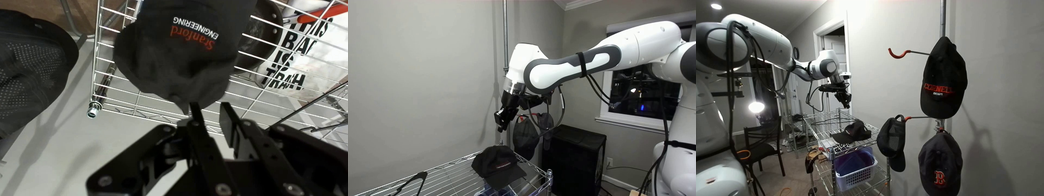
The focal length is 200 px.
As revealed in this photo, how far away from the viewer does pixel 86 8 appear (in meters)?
1.23

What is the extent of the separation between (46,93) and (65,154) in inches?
17.83

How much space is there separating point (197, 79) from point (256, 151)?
0.22 metres

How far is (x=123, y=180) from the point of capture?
83 millimetres

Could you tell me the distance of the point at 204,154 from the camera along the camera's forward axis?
92 millimetres

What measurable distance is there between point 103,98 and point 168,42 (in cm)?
21.4

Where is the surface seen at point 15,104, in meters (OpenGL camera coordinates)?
(-0.219, -0.008, -0.272)

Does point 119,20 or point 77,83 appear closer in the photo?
point 77,83

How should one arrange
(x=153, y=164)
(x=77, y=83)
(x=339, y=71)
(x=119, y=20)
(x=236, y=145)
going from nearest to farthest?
(x=153, y=164), (x=236, y=145), (x=339, y=71), (x=77, y=83), (x=119, y=20)

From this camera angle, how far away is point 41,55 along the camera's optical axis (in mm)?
294

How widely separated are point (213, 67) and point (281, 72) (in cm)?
44.2

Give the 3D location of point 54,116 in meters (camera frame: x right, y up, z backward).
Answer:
(-0.474, -0.072, -0.787)

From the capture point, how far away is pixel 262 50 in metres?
0.66

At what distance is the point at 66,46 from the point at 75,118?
1.612ft

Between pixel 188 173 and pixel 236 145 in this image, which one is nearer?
pixel 188 173

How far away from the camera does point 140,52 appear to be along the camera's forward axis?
11.60 inches

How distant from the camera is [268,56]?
0.64 meters

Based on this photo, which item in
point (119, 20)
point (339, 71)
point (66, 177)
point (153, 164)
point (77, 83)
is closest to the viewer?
point (153, 164)

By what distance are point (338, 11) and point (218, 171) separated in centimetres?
67.3

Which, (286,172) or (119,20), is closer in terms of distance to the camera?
(286,172)

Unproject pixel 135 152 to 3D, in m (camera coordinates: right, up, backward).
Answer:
(-0.020, -0.027, -0.099)

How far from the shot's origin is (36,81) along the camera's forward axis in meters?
0.29

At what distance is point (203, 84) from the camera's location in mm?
324
